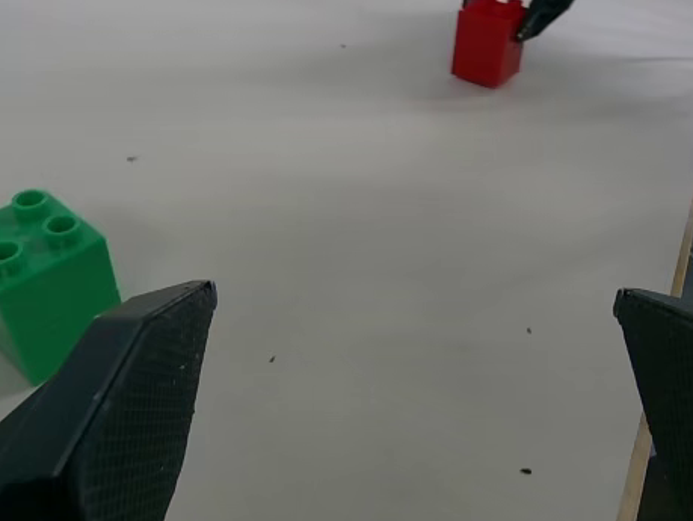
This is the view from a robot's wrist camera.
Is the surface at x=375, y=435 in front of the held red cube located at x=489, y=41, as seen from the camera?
yes

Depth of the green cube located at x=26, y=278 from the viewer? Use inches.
6.1 in

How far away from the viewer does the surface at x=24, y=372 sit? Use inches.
6.8 in

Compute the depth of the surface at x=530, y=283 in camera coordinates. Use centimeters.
21.1 cm

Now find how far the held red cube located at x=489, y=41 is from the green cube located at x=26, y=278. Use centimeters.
27.2 cm

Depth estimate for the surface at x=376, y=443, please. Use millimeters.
157 mm

